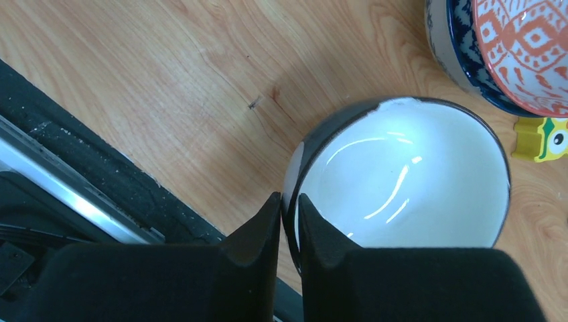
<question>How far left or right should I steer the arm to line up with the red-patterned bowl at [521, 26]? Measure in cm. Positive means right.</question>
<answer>13.6</answer>
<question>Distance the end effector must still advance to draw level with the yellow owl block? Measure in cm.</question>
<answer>6.4</answer>
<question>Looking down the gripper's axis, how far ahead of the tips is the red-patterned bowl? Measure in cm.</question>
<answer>9.1</answer>
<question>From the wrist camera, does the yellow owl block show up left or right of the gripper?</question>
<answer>right</answer>
